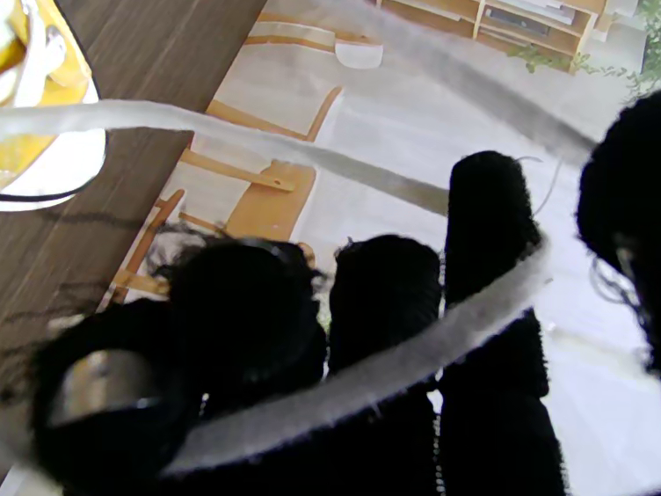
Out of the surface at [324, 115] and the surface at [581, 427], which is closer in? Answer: The surface at [581, 427]
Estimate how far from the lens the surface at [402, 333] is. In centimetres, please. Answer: 8.4 centimetres
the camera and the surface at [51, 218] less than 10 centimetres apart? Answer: No
